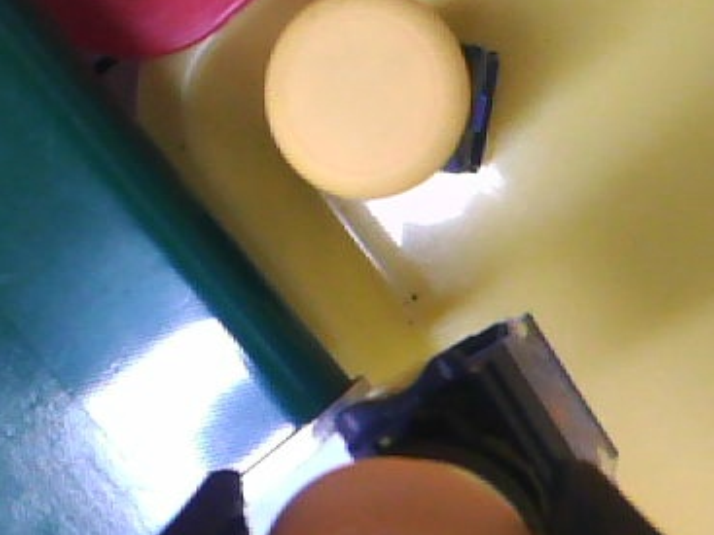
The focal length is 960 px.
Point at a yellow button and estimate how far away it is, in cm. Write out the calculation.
Pixel: (366, 80)
Edge pixels: (265, 93), (469, 93)
Size in pixels = 469 - 265 = 204 px
True size ≈ 3.9 cm
Depth = focal length * true size / size in pixels = 960 * 3.9 / 204 = 18.4 cm
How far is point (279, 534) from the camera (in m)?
0.109
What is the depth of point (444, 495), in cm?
10.7
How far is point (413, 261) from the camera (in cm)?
25.9
